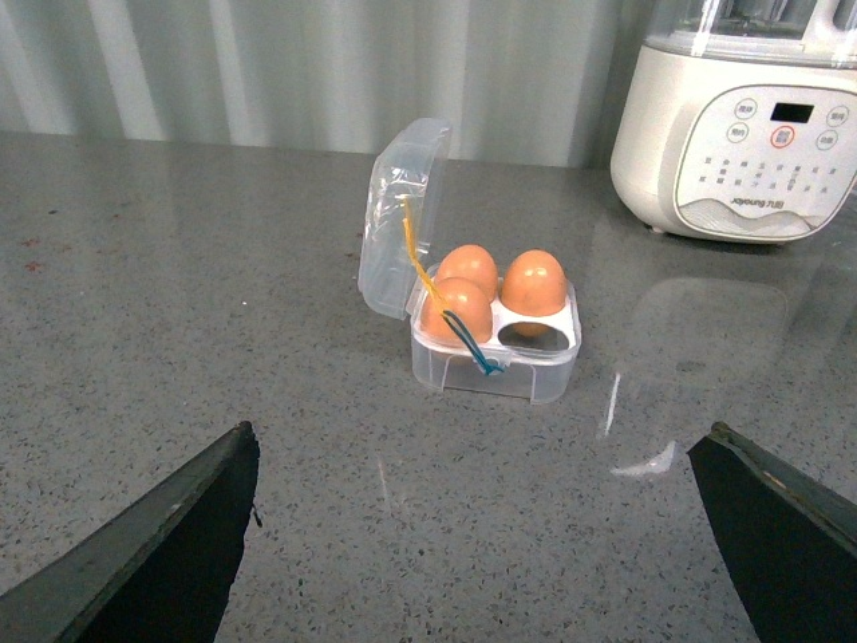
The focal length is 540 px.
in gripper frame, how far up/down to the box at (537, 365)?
Down by 9.3cm.

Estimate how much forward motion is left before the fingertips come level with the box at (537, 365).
16.5cm.

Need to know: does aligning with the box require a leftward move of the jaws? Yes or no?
No.

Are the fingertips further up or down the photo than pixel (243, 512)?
Up.

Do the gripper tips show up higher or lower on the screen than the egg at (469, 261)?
Lower.

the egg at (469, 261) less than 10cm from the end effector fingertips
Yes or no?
No.

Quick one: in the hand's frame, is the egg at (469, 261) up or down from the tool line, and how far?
Down by 6.0cm.

